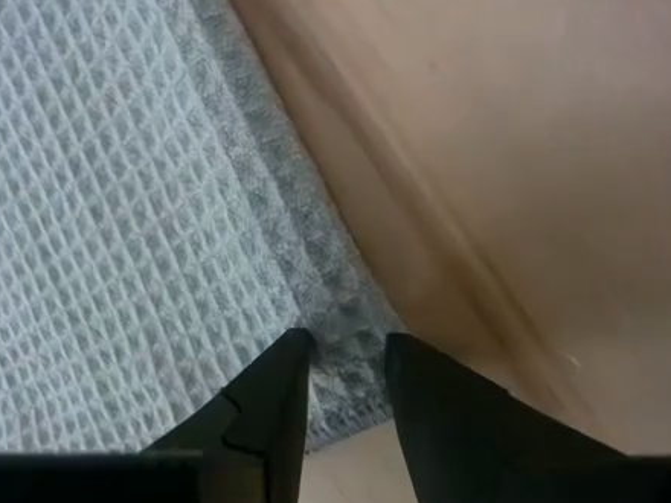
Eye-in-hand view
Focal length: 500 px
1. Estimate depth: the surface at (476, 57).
9.4 centimetres
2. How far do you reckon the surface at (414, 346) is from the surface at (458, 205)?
2.9 centimetres
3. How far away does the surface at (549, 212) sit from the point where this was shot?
9.4 centimetres
